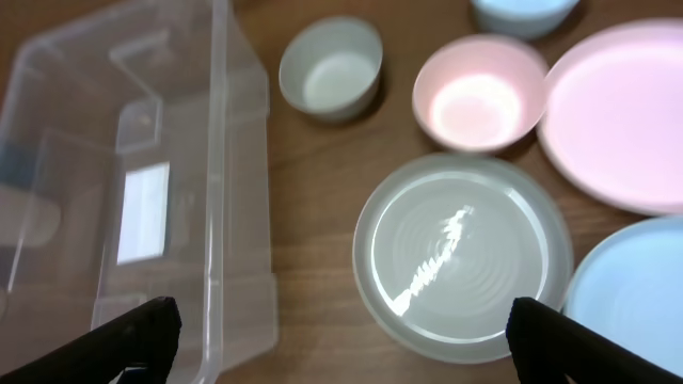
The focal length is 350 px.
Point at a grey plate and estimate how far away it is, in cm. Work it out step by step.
Pixel: (460, 256)
Edges: (383, 328), (535, 182)
Size in the image = √((535 − 383)² + (328 − 182)²) = 211 px
Real size ≈ 19.8 cm
Distance from the camera = focal length × real size / size in the image = 350 × 19.8 / 211 = 32.8 cm
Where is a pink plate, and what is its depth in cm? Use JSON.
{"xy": [631, 107], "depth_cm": 32.4}
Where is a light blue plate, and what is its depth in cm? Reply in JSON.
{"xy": [640, 288], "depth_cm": 27.8}
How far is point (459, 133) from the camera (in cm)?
36.1
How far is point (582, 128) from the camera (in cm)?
32.9
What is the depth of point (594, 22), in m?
0.360
